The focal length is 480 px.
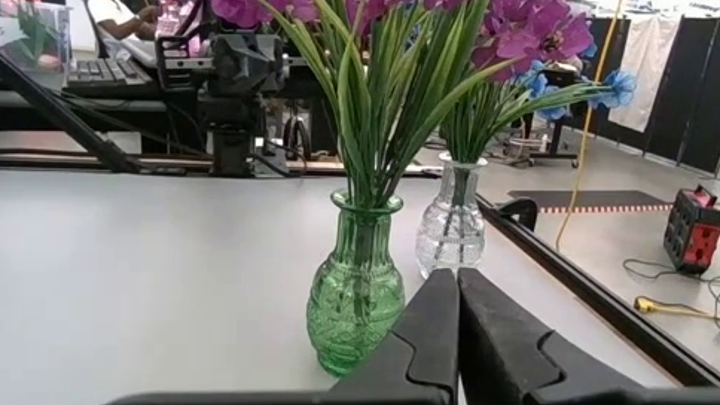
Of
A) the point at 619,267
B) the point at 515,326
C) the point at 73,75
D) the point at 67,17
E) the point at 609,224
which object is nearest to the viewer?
the point at 515,326

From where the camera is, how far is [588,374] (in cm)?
5.9

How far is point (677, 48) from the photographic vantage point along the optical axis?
4.978 metres

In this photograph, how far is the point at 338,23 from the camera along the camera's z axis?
272 millimetres

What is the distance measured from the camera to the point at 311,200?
0.694 meters

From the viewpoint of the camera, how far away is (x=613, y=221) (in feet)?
11.876

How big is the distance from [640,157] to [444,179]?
6235mm

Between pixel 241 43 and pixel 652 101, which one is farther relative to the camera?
pixel 652 101

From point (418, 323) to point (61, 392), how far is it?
0.334 m

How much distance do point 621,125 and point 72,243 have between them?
615.5 centimetres

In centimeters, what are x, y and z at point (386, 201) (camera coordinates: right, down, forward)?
(1.9, 0.0, 33.2)

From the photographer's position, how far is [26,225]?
54.9cm

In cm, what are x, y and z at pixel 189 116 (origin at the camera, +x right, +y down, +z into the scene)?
(-32.0, -16.3, 96.0)

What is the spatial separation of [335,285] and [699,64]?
6.026 meters

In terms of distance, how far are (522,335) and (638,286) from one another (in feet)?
9.971

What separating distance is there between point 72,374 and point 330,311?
0.577ft

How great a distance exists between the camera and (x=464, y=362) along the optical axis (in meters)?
0.087

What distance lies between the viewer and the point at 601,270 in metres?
2.796

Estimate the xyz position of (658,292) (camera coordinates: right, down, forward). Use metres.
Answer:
(1.702, 0.514, 2.575)

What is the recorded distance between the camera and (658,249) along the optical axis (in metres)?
3.170

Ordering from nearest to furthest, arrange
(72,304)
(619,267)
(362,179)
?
(362,179)
(72,304)
(619,267)

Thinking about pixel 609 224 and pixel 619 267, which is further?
pixel 609 224

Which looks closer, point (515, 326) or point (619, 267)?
point (515, 326)
